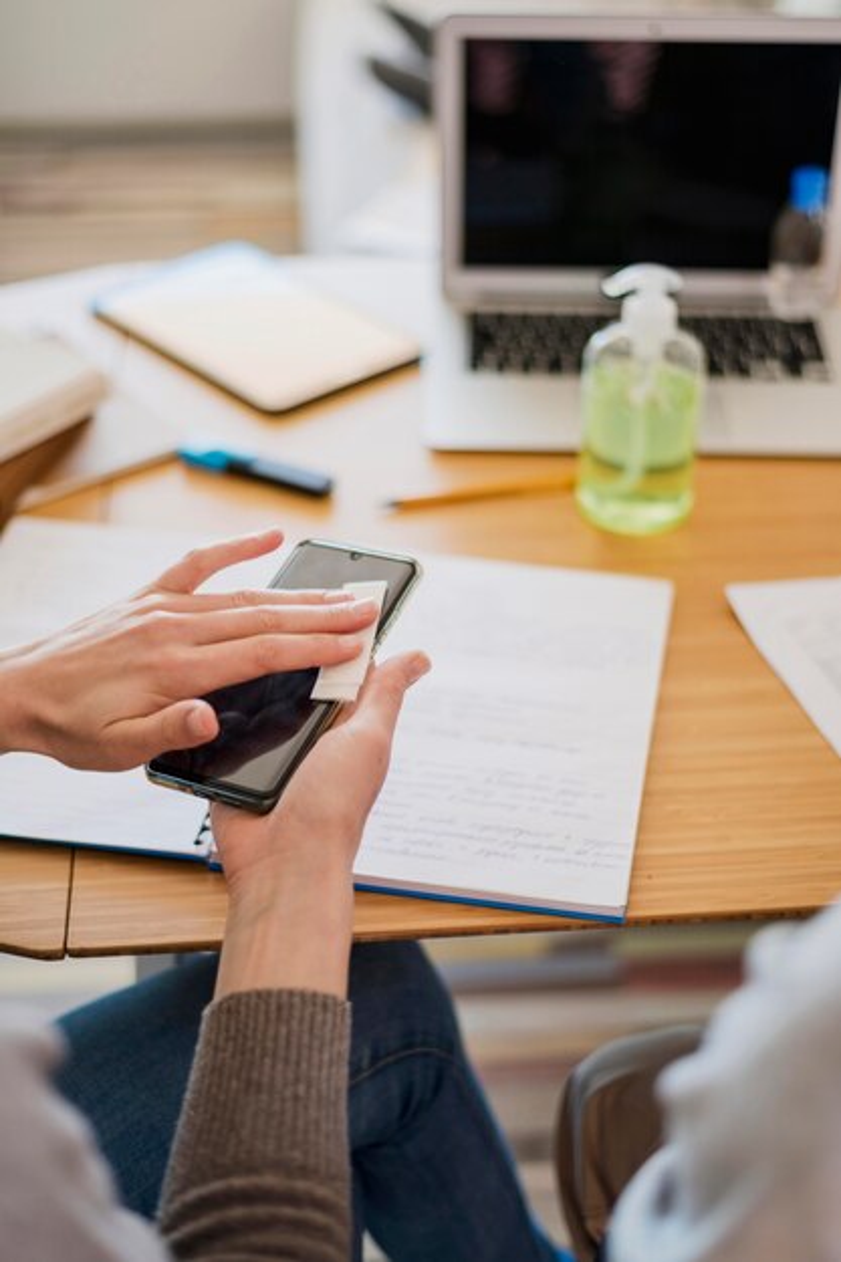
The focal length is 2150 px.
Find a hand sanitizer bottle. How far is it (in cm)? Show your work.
Location: (640, 410)
Edge pixels: (632, 533), (648, 265)
Size in pixels = sqrt((648 - 632)^2 + (533 - 265)^2) = 268 px
Real size ≈ 17.2 cm
Depth = focal length * real size / size in pixels = 2150 * 17.2 / 268 = 138.0 cm
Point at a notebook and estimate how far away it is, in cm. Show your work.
Location: (521, 738)
Edge pixels: (481, 904), (561, 573)
Size in pixels = sqrt((561 - 481)^2 + (904 - 573)^2) = 341 px
Real size ≈ 19.3 cm
Depth = focal length * real size / size in pixels = 2150 * 19.3 / 341 = 121.7 cm
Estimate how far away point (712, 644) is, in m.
1.293
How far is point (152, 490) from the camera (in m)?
1.416
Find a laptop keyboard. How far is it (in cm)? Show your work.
Location: (716, 337)
Edge pixels: (474, 337), (821, 349)
Size in pixels = sqrt((821 - 474)^2 + (349 - 337)^2) = 347 px
Real size ≈ 24.8 cm
Depth = focal length * real size / size in pixels = 2150 * 24.8 / 347 = 153.7 cm
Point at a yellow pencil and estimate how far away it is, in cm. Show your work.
Location: (485, 490)
Edge pixels: (386, 505), (573, 480)
Size in pixels = sqrt((573 - 386)^2 + (505 - 480)^2) = 189 px
Real size ≈ 12.5 cm
Depth = focal length * real size / size in pixels = 2150 * 12.5 / 189 = 142.2 cm
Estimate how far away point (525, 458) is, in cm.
145.5
